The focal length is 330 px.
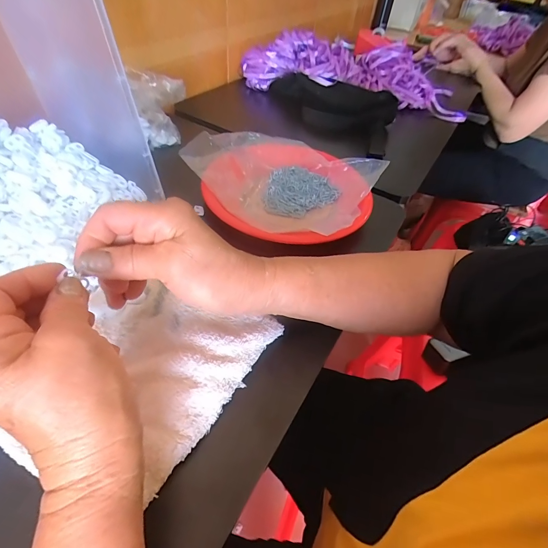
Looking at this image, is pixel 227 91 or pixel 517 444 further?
pixel 227 91

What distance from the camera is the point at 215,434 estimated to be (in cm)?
26.2

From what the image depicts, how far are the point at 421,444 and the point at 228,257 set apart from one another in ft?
1.385

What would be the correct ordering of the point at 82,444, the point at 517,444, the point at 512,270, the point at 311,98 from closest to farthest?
the point at 82,444 → the point at 517,444 → the point at 512,270 → the point at 311,98

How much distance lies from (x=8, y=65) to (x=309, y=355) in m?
0.452

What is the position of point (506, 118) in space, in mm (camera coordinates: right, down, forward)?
(643, -430, 908)

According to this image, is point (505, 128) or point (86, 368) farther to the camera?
point (505, 128)

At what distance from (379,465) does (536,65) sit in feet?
3.623

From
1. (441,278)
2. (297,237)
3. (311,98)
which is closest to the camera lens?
(441,278)

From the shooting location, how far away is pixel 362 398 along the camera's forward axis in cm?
50.9

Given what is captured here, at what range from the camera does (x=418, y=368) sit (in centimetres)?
63.5

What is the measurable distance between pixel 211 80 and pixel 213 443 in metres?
0.783

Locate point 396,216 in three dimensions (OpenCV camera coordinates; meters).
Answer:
(0.199, -0.094, 0.533)

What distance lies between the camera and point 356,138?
70.8 cm

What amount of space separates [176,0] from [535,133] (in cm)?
96.0

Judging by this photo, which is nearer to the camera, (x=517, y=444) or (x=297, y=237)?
(x=517, y=444)

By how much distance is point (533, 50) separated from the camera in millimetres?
1019

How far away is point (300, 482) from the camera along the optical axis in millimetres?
467

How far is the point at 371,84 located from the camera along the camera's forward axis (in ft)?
2.664

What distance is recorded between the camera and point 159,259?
21.5 centimetres

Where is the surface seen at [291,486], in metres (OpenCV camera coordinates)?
(0.025, 0.304, 0.468)

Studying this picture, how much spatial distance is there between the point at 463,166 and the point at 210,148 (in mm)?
929

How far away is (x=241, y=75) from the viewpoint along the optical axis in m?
0.758
